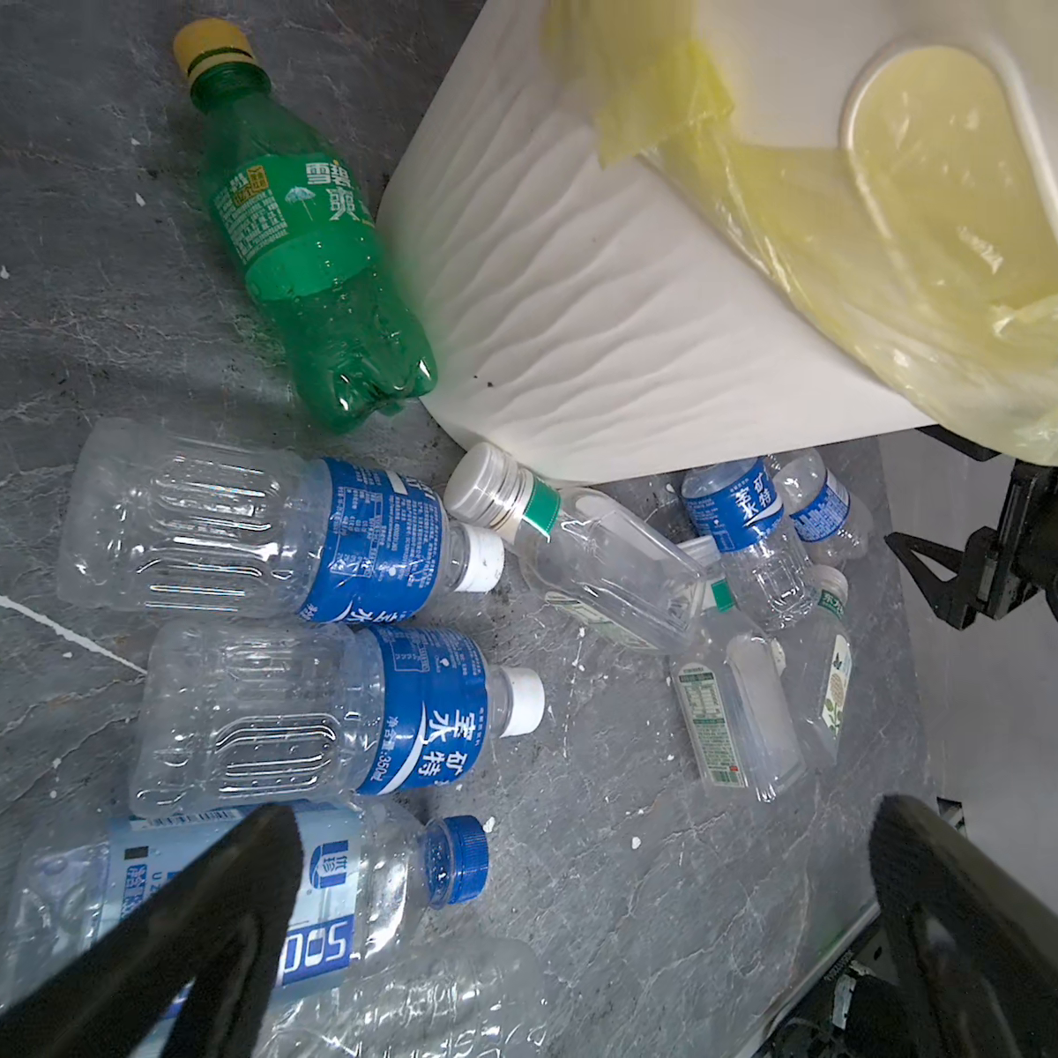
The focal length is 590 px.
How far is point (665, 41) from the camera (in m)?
0.14
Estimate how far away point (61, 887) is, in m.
0.18
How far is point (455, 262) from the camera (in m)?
0.25
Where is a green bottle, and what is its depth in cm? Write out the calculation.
Pixel: (310, 265)
Edge pixels: (230, 246), (358, 185)
Size in the image = sqrt((358 - 230)**2 + (246 - 185)**2) = 142 px
True size ~ 5.8 cm
Distance = focal length * true size / size in the image = 590 * 5.8 / 142 = 24.1 cm
